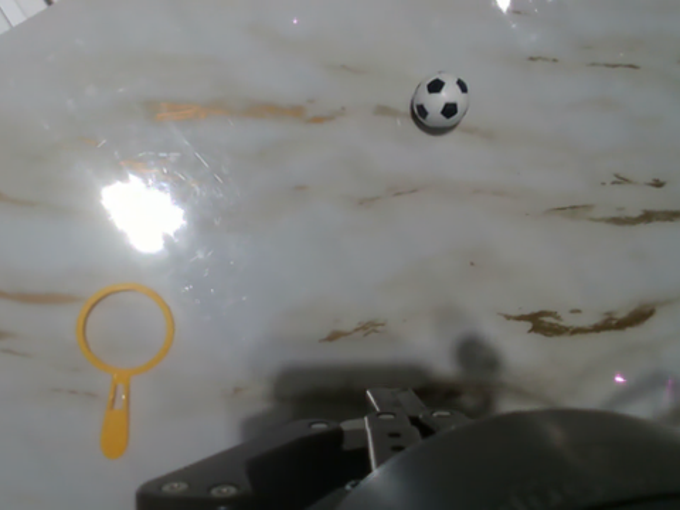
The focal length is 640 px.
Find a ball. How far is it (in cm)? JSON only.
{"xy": [439, 94], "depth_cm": 40.6}
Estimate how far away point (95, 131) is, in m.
0.41
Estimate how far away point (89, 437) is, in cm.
40.9
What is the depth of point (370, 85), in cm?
43.4
